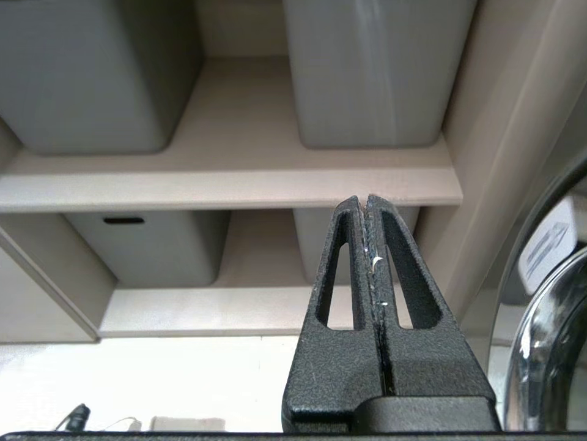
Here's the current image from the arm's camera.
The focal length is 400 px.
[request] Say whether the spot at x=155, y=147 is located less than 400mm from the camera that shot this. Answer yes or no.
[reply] No.
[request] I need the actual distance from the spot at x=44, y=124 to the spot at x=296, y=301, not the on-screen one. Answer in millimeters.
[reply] About 586mm.
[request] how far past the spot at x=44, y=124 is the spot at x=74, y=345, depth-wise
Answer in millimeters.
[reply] About 304mm.
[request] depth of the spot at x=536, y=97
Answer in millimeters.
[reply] About 378mm.
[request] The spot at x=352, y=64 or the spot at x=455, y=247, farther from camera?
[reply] The spot at x=455, y=247.
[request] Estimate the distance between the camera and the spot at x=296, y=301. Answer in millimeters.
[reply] About 925mm.
